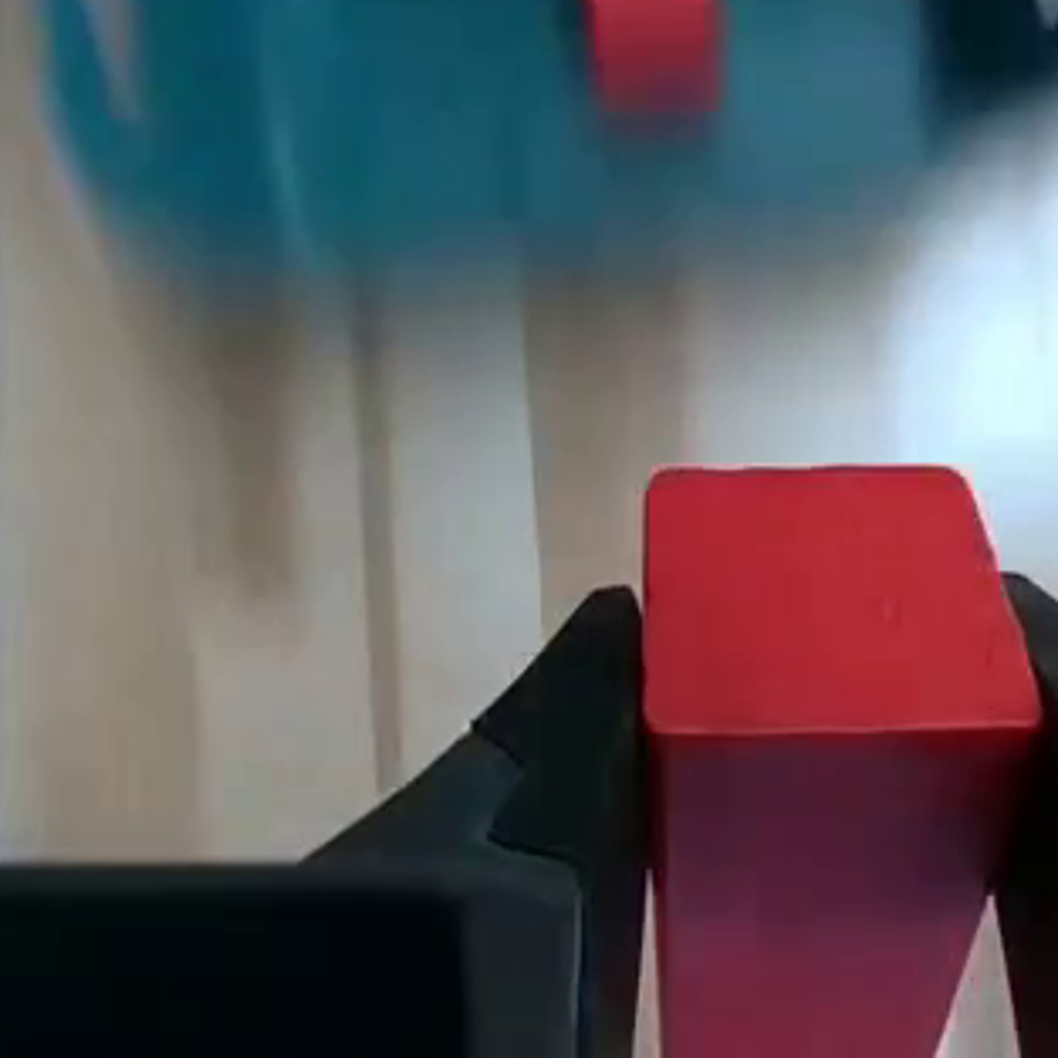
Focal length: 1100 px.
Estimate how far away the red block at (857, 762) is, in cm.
7.8
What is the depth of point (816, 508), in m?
0.092
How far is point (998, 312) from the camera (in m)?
0.275
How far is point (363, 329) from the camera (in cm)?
27.9
